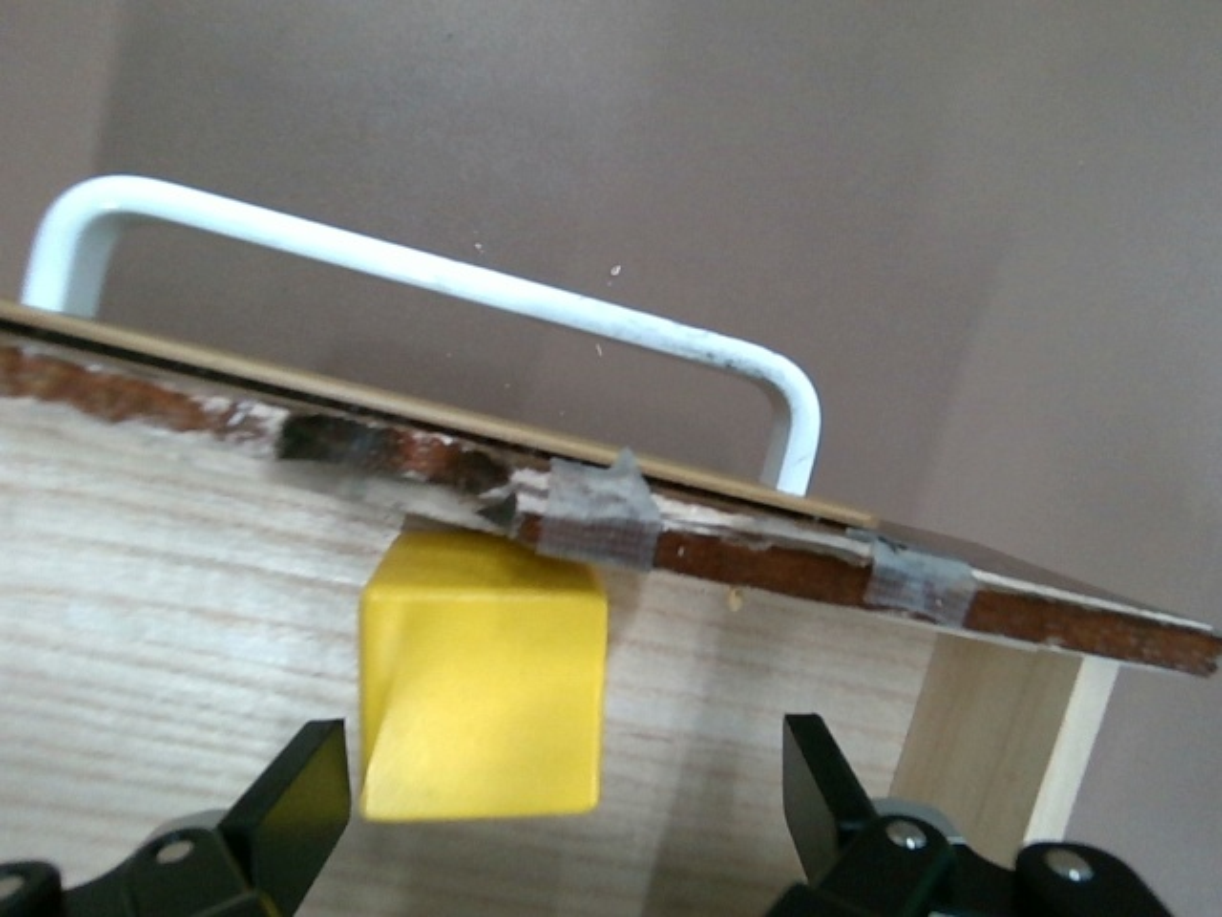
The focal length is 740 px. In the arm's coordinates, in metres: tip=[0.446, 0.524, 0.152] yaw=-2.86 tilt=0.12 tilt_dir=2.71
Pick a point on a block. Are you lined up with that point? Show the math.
Block: pixel (487, 677)
Where the gripper would land: (567, 730)
Error right in the image ≈ -0.015 m
Error up in the image ≈ 0.023 m
Image right, in the arm's axes = (cos(yaw), sin(yaw)) = (cos(-2.86), sin(-2.86)) = (-0.961, -0.278)
Image up, in the arm's axes = (-sin(yaw), cos(yaw)) = (0.278, -0.961)
Move = error right · image right + error up · image up = -0.015 · (-0.961, -0.278) + 0.023 · (0.278, -0.961) = (0.021, -0.018) m
Goal = tip + move = (0.446, 0.524) + (0.021, -0.018) = (0.467, 0.506) m
Distance to move = √(0.021² + (-0.018)²) = 0.028 m
Lined up (within 0.02 m)? 0.028 ≥ 0.02, so no
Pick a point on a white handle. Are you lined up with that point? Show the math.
White handle: pixel (442, 277)
Where the gripper would land: (567, 730)
Error right in the image ≈ -0.022 m
Error up in the image ≈ 0.099 m
Image right, in the arm's axes = (cos(yaw), sin(yaw)) = (cos(-2.86), sin(-2.86)) = (-0.961, -0.278)
Image up, in the arm's axes = (-sin(yaw), cos(yaw)) = (0.278, -0.961)
Move = error right · image right + error up · image up = -0.022 · (-0.961, -0.278) + 0.099 · (0.278, -0.961) = (0.049, -0.089) m
Goal = tip + move = (0.446, 0.524) + (0.049, -0.089) = (0.495, 0.435) m
Distance to move = √(0.049² + (-0.089)²) = 0.102 m
Lined up (within 0.02 m)? 0.102 ≥ 0.02, so no
